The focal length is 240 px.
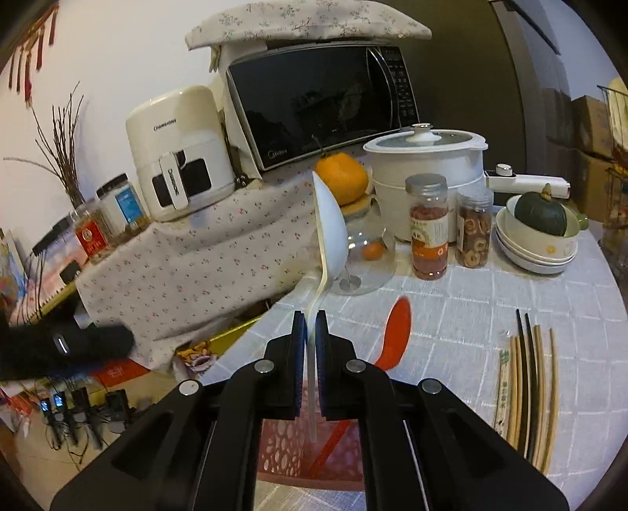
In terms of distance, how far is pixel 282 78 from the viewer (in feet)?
1.248

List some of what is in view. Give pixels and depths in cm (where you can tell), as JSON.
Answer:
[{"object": "red spoon", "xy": [397, 334]}, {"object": "big orange", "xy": [342, 178], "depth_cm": 29.4}, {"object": "white spoon", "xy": [328, 236], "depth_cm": 12.2}]

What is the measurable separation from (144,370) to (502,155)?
4.349 feet

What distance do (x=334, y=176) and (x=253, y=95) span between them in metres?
0.266

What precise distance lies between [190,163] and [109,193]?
0.224 meters

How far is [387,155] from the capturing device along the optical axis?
335mm

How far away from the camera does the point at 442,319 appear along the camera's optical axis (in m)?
0.269

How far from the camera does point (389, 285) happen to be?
35.1cm

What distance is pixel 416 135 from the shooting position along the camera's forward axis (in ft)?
1.182

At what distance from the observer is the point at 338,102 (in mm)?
443

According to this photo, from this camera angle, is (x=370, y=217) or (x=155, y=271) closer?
(x=370, y=217)

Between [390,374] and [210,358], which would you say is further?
[210,358]

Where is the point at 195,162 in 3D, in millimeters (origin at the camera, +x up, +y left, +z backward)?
(208, 243, -442)

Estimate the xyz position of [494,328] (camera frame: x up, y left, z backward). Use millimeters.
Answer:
(-84, -227, -225)

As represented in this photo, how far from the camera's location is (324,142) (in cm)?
47.7

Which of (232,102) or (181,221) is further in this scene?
(181,221)

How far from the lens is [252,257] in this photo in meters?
0.560

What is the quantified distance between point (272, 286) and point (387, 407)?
530 millimetres
